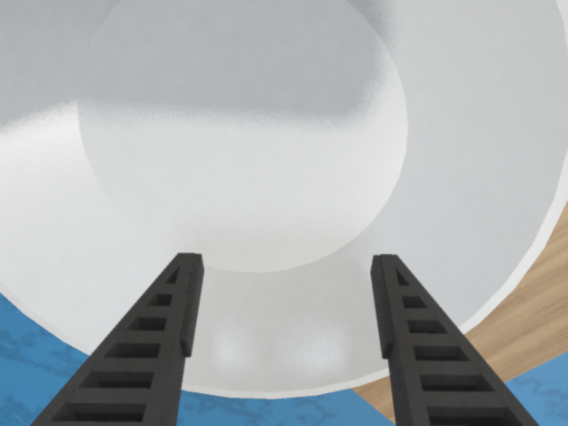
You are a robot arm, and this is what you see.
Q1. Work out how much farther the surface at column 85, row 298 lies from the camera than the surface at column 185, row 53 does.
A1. Close to 2.6 cm.

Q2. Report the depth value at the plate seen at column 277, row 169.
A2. The depth is 13.9 cm.

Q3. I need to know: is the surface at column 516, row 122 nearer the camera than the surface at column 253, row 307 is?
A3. Yes

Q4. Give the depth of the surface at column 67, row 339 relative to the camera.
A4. That's 15.1 cm.

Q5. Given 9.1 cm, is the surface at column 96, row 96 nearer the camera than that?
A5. No

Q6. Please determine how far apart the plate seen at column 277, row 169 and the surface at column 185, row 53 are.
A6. Roughly 3.8 cm in a straight line.

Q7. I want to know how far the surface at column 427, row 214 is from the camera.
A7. It's about 13.7 cm away.

